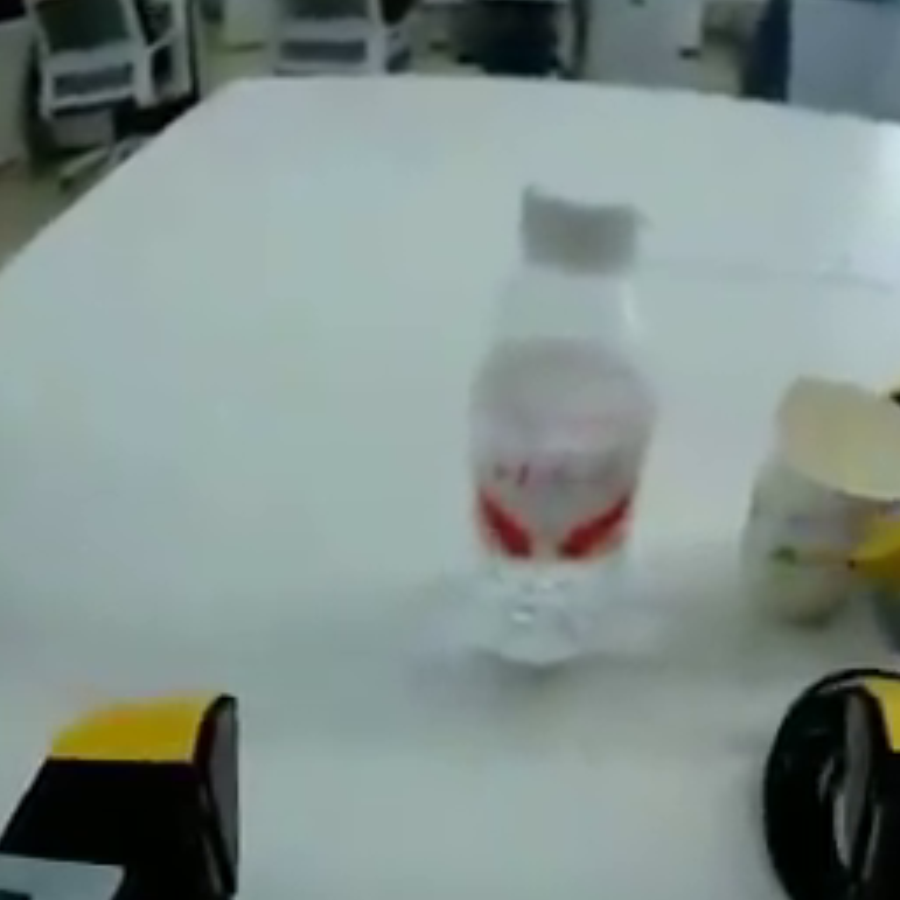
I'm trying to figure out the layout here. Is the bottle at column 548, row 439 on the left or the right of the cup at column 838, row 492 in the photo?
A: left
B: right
A
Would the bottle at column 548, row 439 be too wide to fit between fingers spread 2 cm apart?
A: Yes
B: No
A
